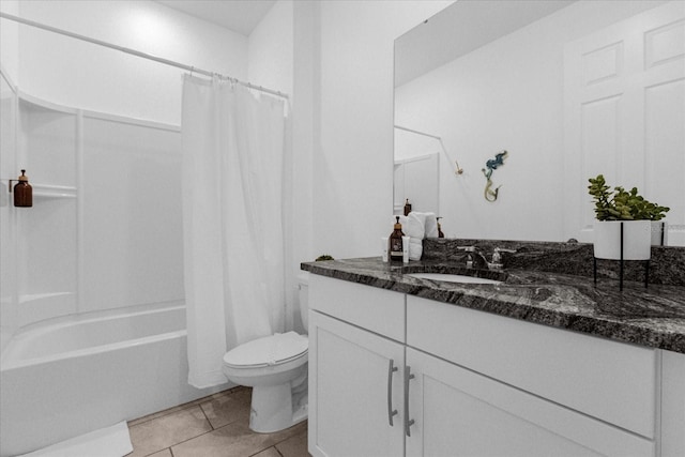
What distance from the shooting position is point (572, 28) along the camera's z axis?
113cm

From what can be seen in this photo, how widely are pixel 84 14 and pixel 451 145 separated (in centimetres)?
273

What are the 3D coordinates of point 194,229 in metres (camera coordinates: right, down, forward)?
(-0.83, 0.01, 1.84)

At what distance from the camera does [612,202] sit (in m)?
0.98

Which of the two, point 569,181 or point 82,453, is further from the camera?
point 82,453

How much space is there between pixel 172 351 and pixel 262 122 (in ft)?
4.91

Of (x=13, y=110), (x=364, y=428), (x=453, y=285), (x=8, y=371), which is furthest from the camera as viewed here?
(x=13, y=110)

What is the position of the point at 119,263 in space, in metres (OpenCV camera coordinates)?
(-1.63, 0.26, 2.39)

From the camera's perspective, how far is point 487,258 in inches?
53.4

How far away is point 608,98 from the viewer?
104 centimetres

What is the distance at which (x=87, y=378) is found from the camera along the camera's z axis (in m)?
1.63

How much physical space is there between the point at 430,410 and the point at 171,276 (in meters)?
2.33

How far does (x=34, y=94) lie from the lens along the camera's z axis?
2146 mm

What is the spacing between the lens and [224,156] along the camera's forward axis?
195 cm

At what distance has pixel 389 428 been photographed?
1.04 metres

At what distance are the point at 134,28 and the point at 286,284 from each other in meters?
2.29

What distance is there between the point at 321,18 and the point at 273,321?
6.91ft

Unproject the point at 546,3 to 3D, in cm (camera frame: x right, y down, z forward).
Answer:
(74, -82, 120)

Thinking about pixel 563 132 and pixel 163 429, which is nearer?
pixel 563 132

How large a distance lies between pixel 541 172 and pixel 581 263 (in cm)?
35

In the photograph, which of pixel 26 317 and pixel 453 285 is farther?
pixel 26 317

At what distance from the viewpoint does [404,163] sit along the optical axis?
1700 millimetres

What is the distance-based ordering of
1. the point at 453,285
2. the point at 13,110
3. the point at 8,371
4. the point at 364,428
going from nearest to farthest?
the point at 453,285 → the point at 364,428 → the point at 8,371 → the point at 13,110
